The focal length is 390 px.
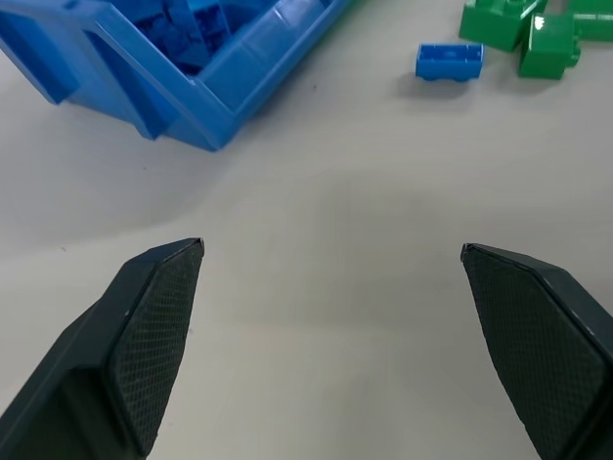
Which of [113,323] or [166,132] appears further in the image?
[166,132]

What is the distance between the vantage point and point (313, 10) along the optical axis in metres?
0.20

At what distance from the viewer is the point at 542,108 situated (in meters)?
0.18

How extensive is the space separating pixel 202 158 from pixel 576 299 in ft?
0.62

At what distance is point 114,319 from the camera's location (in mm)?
62

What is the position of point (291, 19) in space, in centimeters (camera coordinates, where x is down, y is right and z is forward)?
(-10.9, -0.8, 19.7)

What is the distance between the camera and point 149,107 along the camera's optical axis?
0.20m

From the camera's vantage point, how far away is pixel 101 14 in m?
0.15

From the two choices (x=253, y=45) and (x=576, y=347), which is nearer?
(x=576, y=347)

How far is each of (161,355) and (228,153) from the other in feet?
0.51

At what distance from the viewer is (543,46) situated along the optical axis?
19.0 centimetres

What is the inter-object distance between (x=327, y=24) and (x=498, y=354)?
19.2 cm

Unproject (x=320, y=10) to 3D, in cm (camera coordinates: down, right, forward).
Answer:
(-11.7, 0.7, 20.4)

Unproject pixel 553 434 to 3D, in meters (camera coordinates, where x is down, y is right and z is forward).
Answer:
(0.036, 0.043, 0.067)

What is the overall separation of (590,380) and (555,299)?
14 mm

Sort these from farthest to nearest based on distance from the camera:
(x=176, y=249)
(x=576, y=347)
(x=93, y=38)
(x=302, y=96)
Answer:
(x=302, y=96) > (x=93, y=38) > (x=176, y=249) > (x=576, y=347)

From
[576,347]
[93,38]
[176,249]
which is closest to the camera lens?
[576,347]

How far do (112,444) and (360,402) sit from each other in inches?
2.75

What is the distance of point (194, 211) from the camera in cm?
19.7

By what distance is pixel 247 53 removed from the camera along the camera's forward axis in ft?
0.61

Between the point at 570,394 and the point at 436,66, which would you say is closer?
the point at 570,394

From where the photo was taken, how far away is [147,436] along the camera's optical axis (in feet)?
0.22
